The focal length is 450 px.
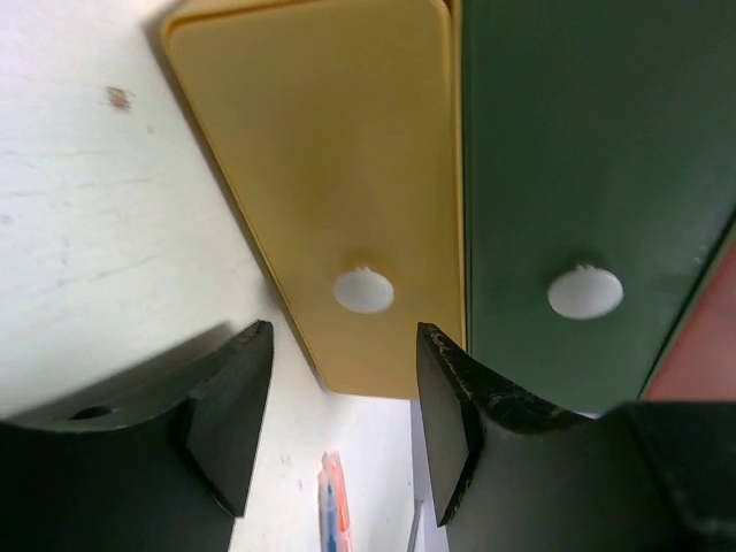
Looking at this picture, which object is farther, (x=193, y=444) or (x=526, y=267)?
(x=526, y=267)

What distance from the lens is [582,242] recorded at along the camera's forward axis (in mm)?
143

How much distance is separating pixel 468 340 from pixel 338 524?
0.146 m

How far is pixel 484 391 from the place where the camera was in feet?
0.286

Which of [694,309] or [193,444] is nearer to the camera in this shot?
[193,444]

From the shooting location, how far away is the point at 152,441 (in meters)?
0.065

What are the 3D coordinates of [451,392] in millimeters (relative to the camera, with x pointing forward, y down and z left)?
(87, 22, -18)

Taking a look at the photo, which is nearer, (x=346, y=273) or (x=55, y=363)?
(x=55, y=363)

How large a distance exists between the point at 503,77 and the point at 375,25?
33mm

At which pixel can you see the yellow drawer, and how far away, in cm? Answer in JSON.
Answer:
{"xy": [322, 173], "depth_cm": 13.4}

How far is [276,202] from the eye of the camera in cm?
14.5

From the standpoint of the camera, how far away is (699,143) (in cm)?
11.3

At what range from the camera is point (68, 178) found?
0.290 feet

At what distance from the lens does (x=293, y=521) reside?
0.662ft

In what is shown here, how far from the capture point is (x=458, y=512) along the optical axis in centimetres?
8.4

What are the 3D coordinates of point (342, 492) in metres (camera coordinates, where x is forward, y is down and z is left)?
(0.266, 0.126, 0.010)

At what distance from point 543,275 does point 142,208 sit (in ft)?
0.415

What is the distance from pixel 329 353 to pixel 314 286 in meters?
0.049
